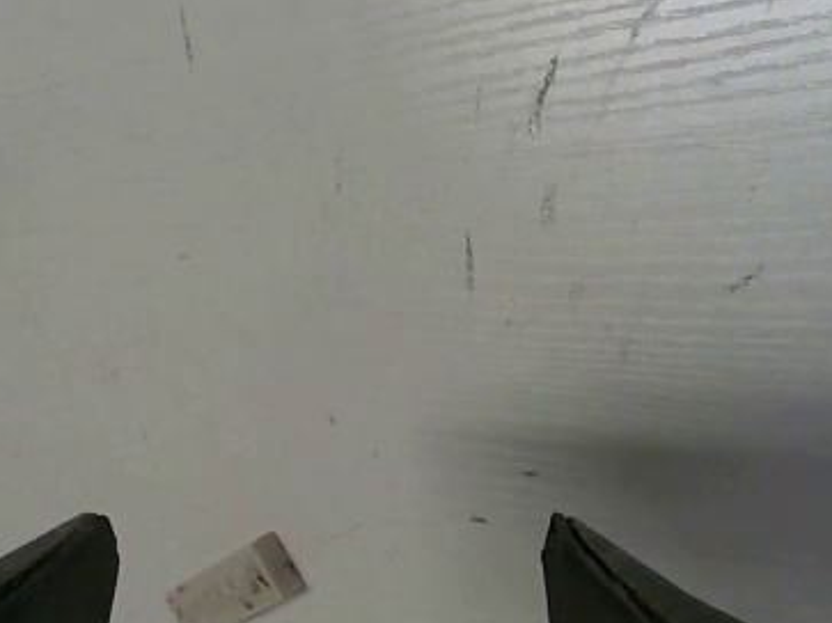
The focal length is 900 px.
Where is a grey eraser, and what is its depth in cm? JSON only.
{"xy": [237, 582], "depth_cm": 28.9}
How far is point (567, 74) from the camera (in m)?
0.193
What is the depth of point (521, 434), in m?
0.228
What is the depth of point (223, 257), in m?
0.264
